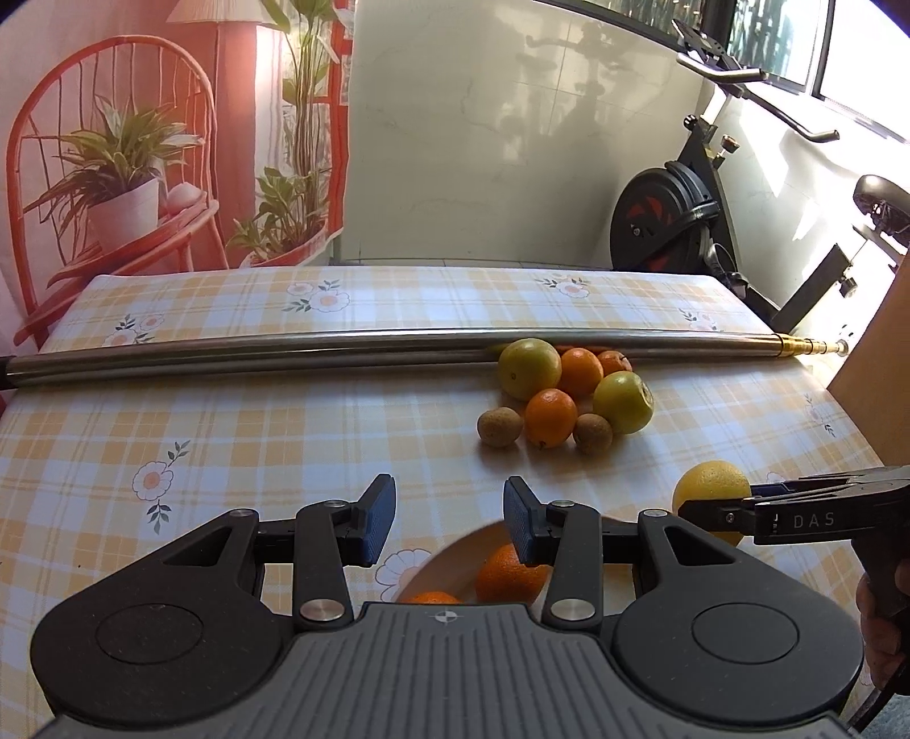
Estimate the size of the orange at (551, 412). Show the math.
Actual size ≈ 4.0 cm
Opposite edges: (551, 389), (551, 447)
Size in the image = 447 - 389 = 58 px
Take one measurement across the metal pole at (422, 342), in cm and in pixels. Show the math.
Actual size ≈ 2.7 cm
Opposite edges: (422, 329), (423, 364)
Size in the image = √((423 - 422)² + (364 - 329)²) = 35 px
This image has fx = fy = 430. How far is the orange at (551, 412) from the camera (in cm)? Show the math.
Distance from the camera = focal length · actual size / size in the image = 430 · 4.0 / 58 = 29.7 cm
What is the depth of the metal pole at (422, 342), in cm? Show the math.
Distance from the camera = focal length · actual size / size in the image = 430 · 2.7 / 35 = 33.2 cm
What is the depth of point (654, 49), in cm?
104.6
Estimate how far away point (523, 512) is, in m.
0.112
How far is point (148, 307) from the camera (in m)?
0.355
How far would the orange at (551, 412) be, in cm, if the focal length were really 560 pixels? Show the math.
Distance from the camera = focal length · actual size / size in the image = 560 · 4.0 / 58 = 38.6 cm
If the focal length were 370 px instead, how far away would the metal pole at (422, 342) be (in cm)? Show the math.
Distance from the camera = focal length · actual size / size in the image = 370 · 2.7 / 35 = 28.5 cm
